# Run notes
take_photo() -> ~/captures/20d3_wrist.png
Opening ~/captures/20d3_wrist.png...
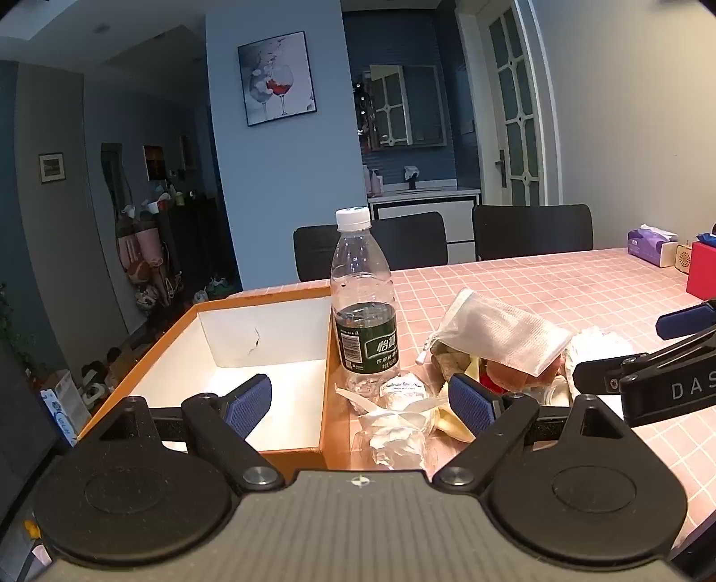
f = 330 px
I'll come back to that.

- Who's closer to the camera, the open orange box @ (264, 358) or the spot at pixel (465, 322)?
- the spot at pixel (465, 322)
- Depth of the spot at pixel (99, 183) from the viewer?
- approx. 1.92 m
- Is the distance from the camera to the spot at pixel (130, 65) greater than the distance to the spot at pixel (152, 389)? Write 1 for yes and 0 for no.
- 1
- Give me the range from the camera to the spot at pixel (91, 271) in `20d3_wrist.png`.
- approx. 1.83 m
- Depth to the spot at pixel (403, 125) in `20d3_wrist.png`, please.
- approx. 2.36 m
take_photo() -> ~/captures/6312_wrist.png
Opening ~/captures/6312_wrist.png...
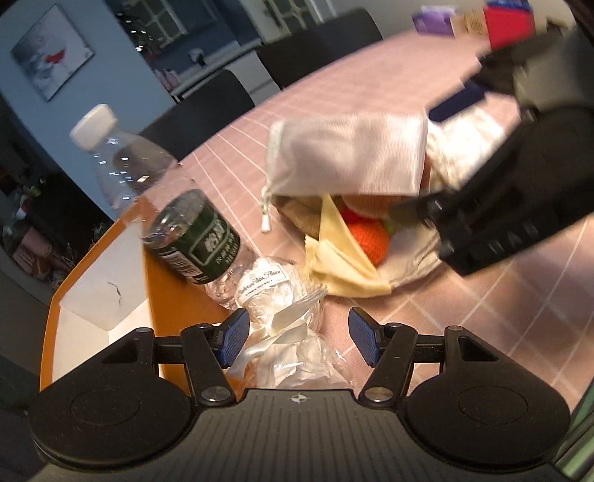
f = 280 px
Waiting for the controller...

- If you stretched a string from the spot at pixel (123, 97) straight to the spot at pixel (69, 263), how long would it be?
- approx. 1.70 m
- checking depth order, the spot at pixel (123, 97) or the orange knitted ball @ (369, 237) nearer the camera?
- the orange knitted ball @ (369, 237)
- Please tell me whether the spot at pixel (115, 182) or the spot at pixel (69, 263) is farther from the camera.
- the spot at pixel (69, 263)
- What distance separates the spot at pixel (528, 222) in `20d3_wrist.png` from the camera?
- approx. 0.90 m
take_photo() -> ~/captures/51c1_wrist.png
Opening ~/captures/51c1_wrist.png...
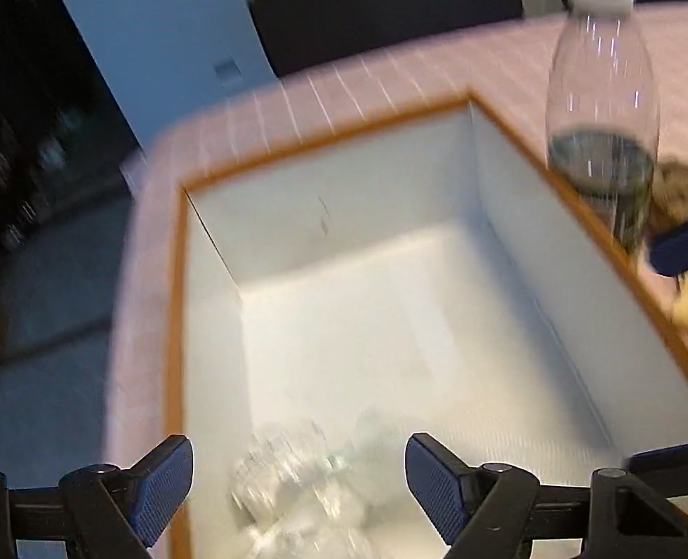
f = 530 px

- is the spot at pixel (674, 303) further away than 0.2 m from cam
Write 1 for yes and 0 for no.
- 1
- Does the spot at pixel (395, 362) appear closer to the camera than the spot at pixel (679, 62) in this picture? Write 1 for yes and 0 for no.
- 1
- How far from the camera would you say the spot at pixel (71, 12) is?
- approx. 1.55 m
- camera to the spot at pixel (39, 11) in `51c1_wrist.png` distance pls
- approx. 2.73 m
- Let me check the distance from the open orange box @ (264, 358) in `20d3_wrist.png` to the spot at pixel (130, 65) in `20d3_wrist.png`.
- approx. 3.19 m
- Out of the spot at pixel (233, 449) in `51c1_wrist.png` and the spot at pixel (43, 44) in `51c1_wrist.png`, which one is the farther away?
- the spot at pixel (43, 44) in `51c1_wrist.png`
